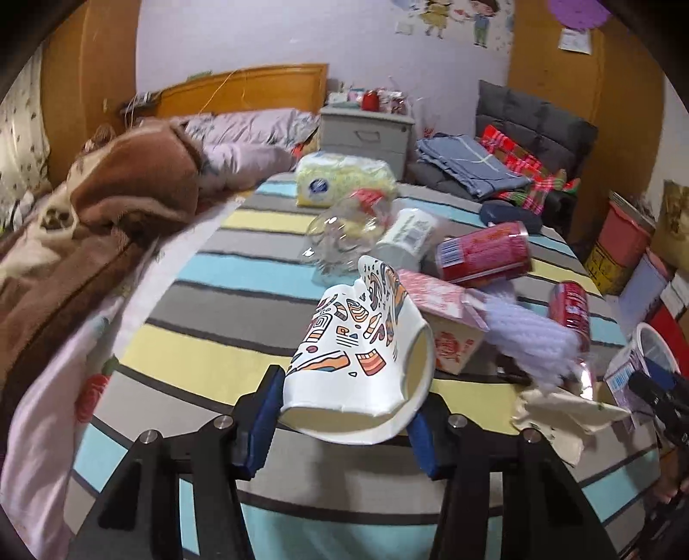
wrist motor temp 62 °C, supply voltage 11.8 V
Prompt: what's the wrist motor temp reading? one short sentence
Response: The wrist motor is at 62 °C.

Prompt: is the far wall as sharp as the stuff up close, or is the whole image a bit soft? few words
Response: whole image a bit soft

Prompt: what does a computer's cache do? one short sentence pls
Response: It keeps recently or often used data close by so it can be read faster.

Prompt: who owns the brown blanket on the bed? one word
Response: Unknown

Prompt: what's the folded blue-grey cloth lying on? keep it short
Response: a dark padded chair

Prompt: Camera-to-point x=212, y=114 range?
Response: 1082 millimeters

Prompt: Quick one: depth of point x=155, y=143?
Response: 387 millimeters

